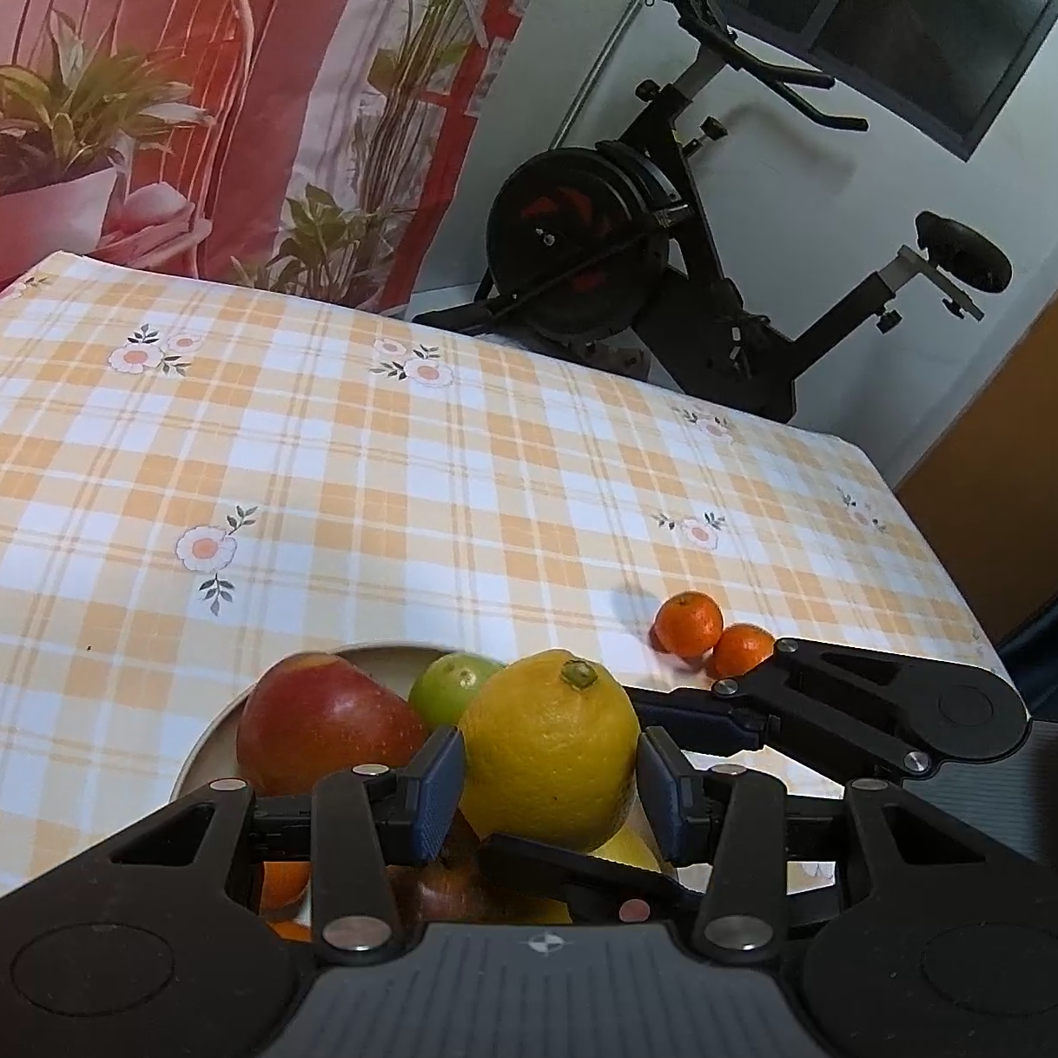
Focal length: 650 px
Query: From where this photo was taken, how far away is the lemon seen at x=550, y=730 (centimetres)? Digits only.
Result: 14.8
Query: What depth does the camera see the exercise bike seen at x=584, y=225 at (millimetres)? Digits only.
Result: 1270
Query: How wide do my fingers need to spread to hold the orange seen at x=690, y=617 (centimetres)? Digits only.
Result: 3.7
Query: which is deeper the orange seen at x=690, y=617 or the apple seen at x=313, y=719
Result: orange
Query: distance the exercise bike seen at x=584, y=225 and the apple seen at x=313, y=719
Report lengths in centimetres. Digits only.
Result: 137.4
